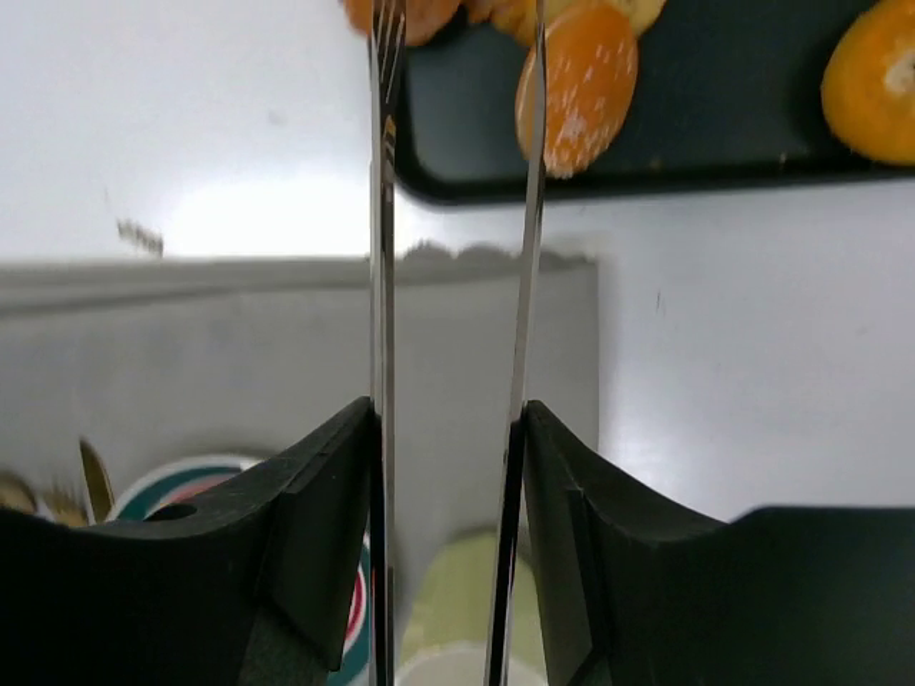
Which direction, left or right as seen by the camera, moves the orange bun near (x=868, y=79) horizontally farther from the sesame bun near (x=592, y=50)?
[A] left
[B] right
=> B
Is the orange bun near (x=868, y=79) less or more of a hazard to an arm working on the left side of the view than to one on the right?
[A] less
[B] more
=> A
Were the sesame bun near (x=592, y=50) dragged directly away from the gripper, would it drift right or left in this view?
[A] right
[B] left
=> A
